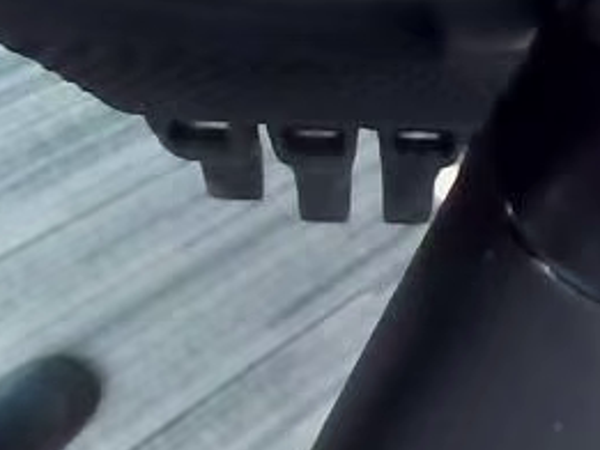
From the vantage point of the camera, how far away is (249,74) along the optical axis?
2.84 inches

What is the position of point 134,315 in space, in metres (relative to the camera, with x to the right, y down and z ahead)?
(-0.139, 0.080, 0.618)

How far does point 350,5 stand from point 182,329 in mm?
589

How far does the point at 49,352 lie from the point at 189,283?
4.84 inches

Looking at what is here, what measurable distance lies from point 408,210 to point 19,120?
561mm

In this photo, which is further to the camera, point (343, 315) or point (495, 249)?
point (343, 315)

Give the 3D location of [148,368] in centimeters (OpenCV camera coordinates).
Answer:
(-12.8, 12.4, 60.6)

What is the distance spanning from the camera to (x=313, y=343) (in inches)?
25.13

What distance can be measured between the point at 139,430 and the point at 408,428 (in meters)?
0.58

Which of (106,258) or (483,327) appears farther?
(106,258)

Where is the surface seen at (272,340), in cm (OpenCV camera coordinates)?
(-2.6, 10.6, 63.2)

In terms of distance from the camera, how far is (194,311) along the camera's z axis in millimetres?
627

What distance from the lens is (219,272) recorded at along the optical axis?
0.64 meters

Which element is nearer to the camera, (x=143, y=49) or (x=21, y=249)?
(x=143, y=49)

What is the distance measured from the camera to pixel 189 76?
7.5cm

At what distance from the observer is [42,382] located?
1.889 ft

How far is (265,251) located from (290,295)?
0.153 ft

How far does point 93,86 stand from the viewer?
0.282 feet

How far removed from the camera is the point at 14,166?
2.091 feet

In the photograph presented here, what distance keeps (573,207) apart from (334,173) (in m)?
0.11

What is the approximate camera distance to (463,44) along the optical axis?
0.06 meters
